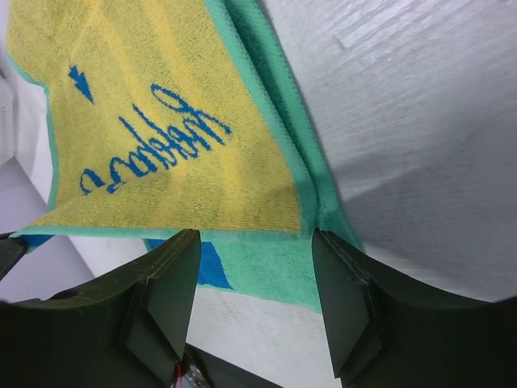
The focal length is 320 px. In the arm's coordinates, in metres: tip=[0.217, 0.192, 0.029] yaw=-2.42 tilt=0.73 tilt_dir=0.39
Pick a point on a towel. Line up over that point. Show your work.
Towel: pixel (180, 129)
Going straight down, the gripper lands at: (272, 215)
Gap right in the picture ≈ -0.072 m
Gap up in the picture ≈ 0.021 m
Picture right, in the arm's axes = (cos(yaw), sin(yaw)) = (cos(-2.42), sin(-2.42)) = (-0.751, -0.661)
Picture up, in the arm's axes = (-sin(yaw), cos(yaw)) = (0.661, -0.751)
Move = gap right × picture right + gap up × picture up = -0.072 × (-0.751, -0.661) + 0.021 × (0.661, -0.751) = (0.068, 0.032) m
New position = tip + move = (0.217, 0.192) + (0.068, 0.032) = (0.285, 0.224) m
Distance to move = √(0.068² + 0.032²) = 0.075 m
Lined up already (within 0.02 m)? 0.075 ≥ 0.02, so no
